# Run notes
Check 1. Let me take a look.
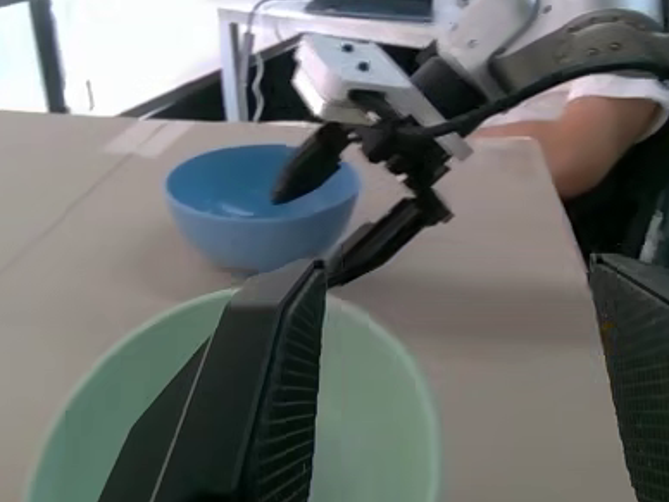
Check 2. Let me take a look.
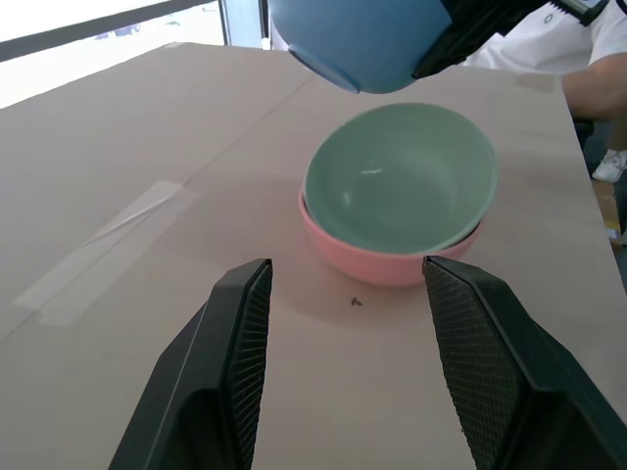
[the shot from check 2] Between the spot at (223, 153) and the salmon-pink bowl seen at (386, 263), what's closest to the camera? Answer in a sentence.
The salmon-pink bowl seen at (386, 263) is nearer.
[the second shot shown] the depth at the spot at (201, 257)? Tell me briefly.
About 31.5 centimeters.
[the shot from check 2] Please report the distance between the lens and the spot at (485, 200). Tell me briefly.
25.2 centimeters from the camera.
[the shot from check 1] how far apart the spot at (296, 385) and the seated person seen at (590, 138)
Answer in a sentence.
It's about 78.9 centimeters.
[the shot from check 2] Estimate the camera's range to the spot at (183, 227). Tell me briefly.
34.4 centimeters or so.
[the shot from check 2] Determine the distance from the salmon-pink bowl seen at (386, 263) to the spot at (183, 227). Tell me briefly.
Close to 19.2 centimeters.
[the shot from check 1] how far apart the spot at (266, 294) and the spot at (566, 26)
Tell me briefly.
roughly 29.9 centimeters
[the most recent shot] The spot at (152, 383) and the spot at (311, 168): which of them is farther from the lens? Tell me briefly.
The spot at (311, 168), I'd say.
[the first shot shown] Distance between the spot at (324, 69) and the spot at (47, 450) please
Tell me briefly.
~20.7 centimeters
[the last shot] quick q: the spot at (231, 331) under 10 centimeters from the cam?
yes
